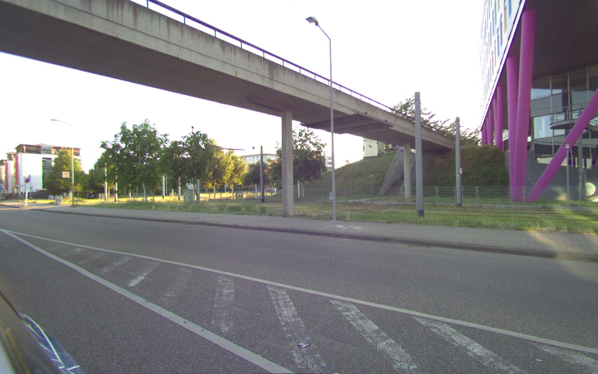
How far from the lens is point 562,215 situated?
16033 millimetres

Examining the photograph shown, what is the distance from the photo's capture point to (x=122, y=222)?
16232mm

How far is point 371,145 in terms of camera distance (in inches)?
1837

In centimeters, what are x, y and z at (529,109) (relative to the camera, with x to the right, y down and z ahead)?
(1615, -512, 2133)

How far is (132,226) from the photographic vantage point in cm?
1434

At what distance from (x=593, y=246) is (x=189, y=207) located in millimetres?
22424

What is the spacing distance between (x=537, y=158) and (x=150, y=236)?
35.8 m

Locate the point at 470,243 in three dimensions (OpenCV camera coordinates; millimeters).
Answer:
(4703, 1507, 8316)

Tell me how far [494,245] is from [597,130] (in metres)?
26.3

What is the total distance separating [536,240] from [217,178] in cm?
5027

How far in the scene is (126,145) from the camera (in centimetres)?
2814

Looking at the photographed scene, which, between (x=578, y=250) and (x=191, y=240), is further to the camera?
(x=191, y=240)

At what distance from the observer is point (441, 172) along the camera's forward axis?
35.3 metres

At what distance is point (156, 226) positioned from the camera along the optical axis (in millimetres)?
13995

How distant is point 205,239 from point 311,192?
34136mm

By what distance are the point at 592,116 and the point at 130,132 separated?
1456 inches

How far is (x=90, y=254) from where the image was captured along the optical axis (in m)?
7.43

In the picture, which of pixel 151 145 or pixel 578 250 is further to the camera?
pixel 151 145

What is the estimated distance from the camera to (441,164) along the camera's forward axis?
3678 centimetres

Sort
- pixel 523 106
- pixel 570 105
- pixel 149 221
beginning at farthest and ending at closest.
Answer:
pixel 570 105 > pixel 523 106 > pixel 149 221

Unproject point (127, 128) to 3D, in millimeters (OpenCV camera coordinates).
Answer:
(-15205, -5092, 28388)

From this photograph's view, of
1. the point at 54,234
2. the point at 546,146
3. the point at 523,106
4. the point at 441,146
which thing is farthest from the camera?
the point at 441,146

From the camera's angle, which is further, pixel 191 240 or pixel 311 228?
pixel 311 228
